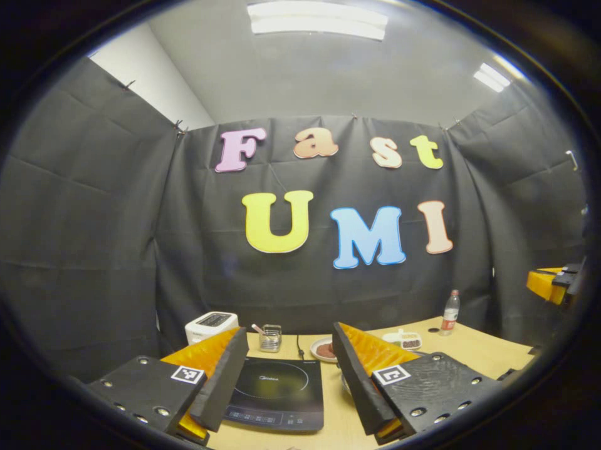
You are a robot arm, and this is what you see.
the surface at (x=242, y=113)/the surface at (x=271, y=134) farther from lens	surface at (x=242, y=113)
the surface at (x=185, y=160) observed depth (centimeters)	105
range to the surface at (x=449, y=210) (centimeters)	97
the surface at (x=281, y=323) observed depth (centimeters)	86
